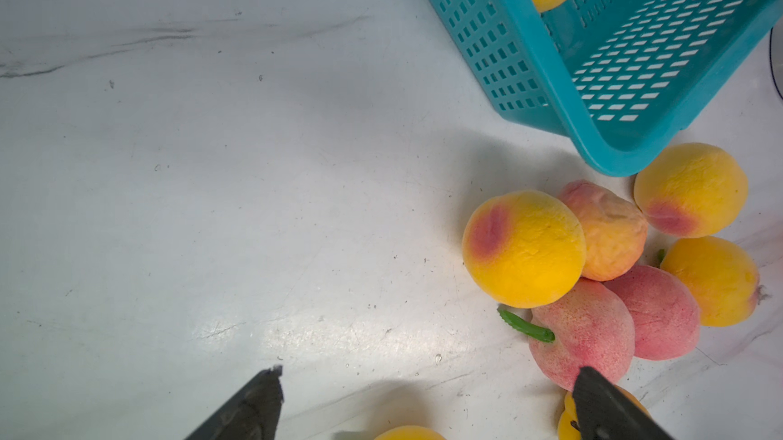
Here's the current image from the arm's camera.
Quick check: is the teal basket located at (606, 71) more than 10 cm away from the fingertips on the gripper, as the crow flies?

yes

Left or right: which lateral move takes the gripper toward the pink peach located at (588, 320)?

right

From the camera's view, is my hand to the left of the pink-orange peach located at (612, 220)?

yes

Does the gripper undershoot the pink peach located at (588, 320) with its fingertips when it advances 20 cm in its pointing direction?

no

